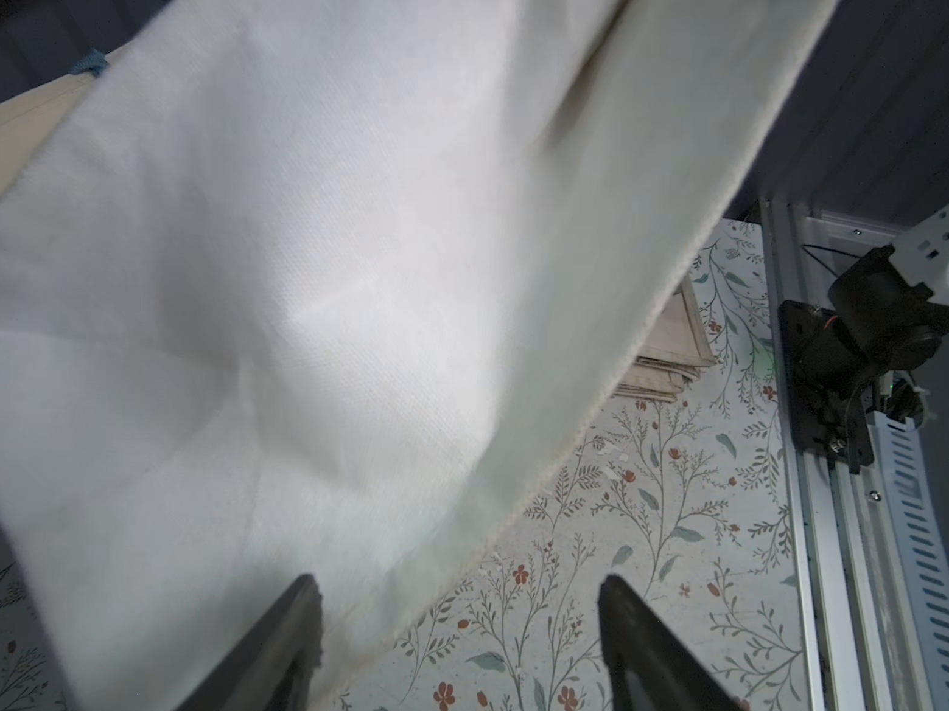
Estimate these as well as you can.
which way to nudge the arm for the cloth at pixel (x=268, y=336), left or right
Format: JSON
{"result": "left"}

